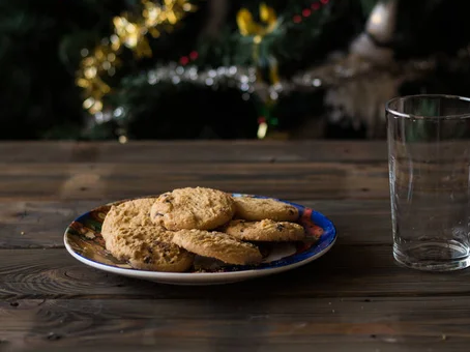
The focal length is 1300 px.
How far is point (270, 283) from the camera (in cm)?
89.9
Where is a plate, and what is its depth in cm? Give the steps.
Location: (211, 270)
Opposite edges: (68, 250), (333, 243)
Span in pixels = √((333 - 68)² + (250 - 243)²) = 265 px
True span ≈ 18.6 cm
Depth = focal length · true span / span in pixels = 1300 · 18.6 / 265 = 91.2 cm
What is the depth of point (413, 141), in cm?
91.4
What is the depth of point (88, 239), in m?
0.934
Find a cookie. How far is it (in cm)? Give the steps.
Location: (217, 246)
Opposite edges: (175, 235), (262, 258)
Span in pixels = √((262 - 175)² + (258 - 235)²) = 90 px
True span ≈ 6.0 cm
Depth = focal length · true span / span in pixels = 1300 · 6.0 / 90 = 86.7 cm
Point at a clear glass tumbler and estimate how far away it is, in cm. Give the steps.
Location: (434, 179)
Opposite edges: (434, 270), (436, 96)
Span in pixels = √((436 - 434)² + (270 - 96)²) = 174 px
True span ≈ 12.3 cm
Depth = focal length · true span / span in pixels = 1300 · 12.3 / 174 = 91.9 cm
